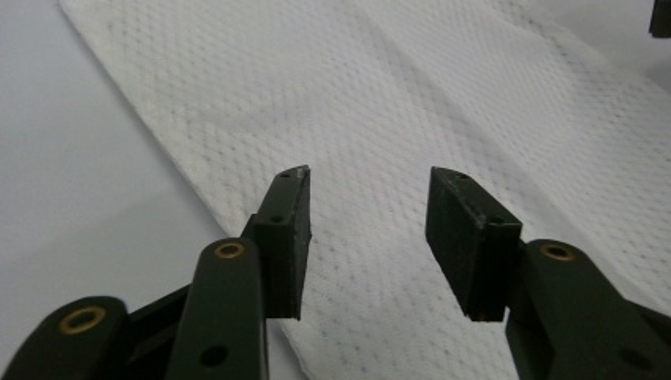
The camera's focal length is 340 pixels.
Input: What's the distance from my viewpoint to the point at [40, 303] in centimetres? A rough figure will do.
Output: 11cm.
Input: How far is the point at [90, 219] away from the point at [564, 197] in centimetres? A rough figure will do.
Output: 23cm.
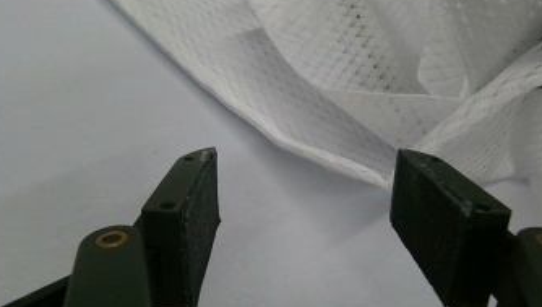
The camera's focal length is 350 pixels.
Input: What's the distance from my viewpoint to the point at [244, 135] in centimetres? A rough figure will do.
Output: 18cm.
Input: How far is the point at [262, 85] away from the point at [148, 207] in centimetres? A rough figure will do.
Output: 13cm.
